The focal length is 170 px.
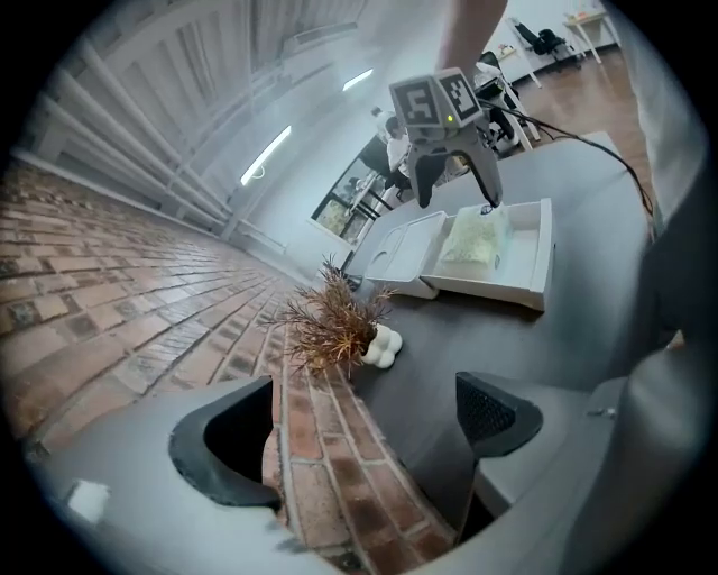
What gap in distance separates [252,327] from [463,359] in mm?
539

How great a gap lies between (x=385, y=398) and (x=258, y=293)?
0.814 metres

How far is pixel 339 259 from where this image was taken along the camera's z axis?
382.3cm

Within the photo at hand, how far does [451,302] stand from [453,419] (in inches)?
8.57

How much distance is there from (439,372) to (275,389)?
305 millimetres

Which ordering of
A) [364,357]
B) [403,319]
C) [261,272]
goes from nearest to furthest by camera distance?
[364,357], [403,319], [261,272]

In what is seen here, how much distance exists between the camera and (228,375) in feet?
0.742

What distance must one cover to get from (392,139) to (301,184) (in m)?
2.321

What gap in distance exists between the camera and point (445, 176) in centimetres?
175.5

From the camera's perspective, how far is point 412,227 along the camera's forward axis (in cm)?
46.4

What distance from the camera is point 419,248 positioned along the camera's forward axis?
1.266 feet

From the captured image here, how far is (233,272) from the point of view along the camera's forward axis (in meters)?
0.920

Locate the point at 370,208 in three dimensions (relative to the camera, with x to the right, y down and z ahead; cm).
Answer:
(19.2, -178.3, 355.7)

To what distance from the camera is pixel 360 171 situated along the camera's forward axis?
3.545m

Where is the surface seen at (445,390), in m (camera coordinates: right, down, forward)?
(0.142, 0.173, 0.245)

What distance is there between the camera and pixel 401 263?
0.420 meters

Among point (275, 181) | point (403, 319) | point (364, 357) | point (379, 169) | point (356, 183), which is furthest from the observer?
point (356, 183)

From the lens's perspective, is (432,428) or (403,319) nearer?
(432,428)

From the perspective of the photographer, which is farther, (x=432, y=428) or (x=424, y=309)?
(x=424, y=309)

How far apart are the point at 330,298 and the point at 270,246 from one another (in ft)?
11.465

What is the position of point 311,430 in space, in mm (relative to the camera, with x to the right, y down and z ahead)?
(-82, 231, 221)

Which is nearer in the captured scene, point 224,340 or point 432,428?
point 432,428

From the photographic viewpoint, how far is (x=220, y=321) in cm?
36.0
